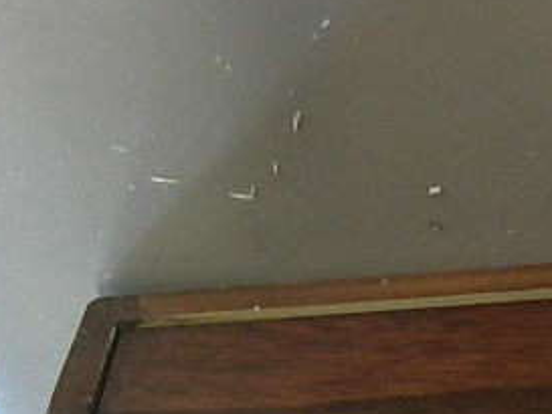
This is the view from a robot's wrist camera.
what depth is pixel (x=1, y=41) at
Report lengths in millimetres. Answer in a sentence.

The camera is separated from pixel (x=1, y=41) by 260 millimetres.

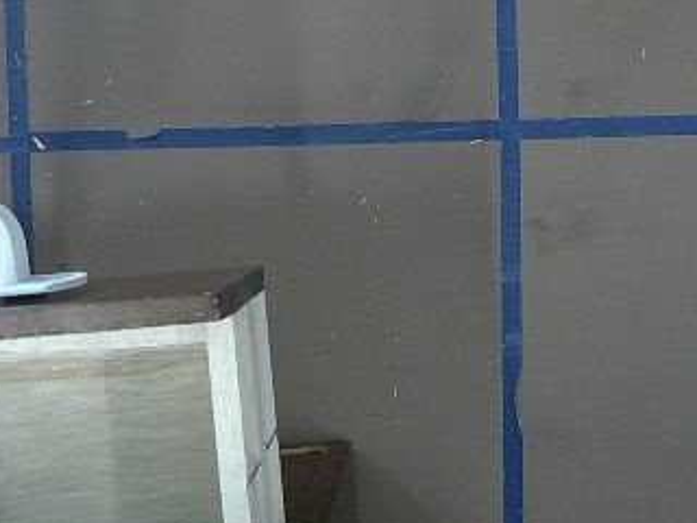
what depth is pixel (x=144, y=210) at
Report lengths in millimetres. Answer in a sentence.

The camera is separated from pixel (x=144, y=210) by 512 millimetres.

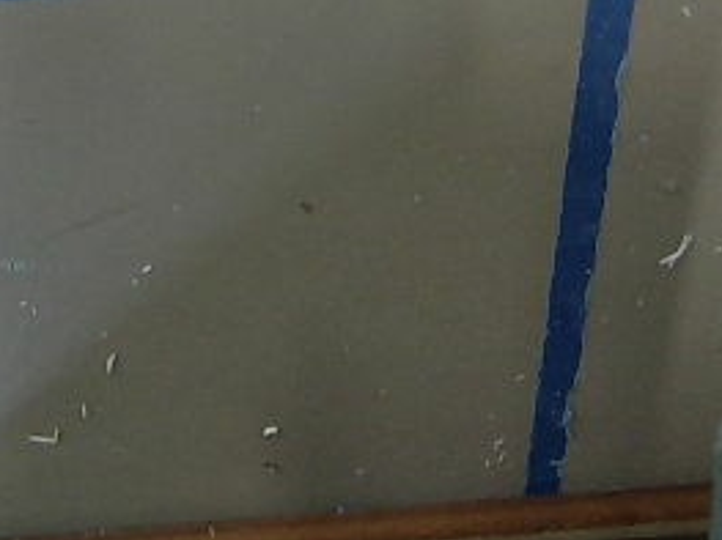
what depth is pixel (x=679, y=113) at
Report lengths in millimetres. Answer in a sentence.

The camera is separated from pixel (x=679, y=113) by 280 millimetres.

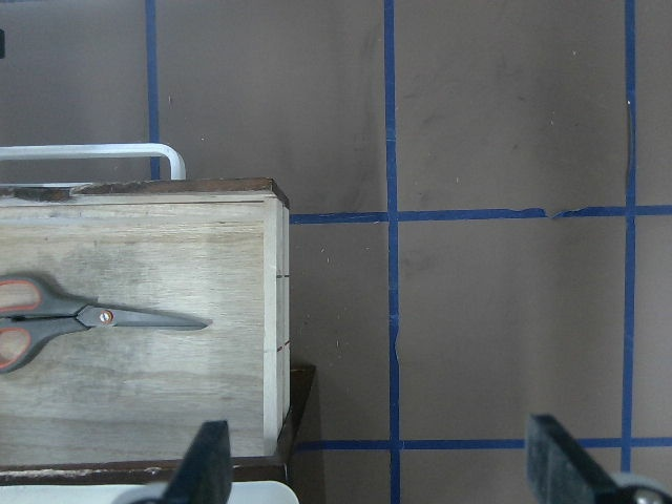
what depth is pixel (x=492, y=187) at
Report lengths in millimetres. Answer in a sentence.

The camera is separated from pixel (x=492, y=187) by 493 millimetres.

